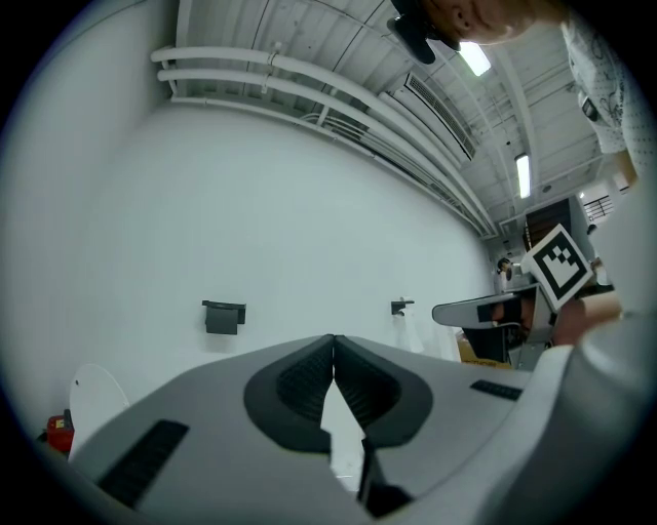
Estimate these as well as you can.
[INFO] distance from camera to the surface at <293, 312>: 75.2 centimetres
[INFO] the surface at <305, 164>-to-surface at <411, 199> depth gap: 55.3 centimetres
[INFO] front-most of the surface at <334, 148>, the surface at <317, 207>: the surface at <317, 207>
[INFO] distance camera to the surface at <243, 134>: 84.8 centimetres
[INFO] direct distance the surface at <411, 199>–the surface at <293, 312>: 168.9 centimetres
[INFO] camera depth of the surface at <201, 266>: 60.8 centimetres
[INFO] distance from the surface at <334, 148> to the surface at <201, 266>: 136.8 centimetres
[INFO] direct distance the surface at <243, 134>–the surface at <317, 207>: 79.7 centimetres
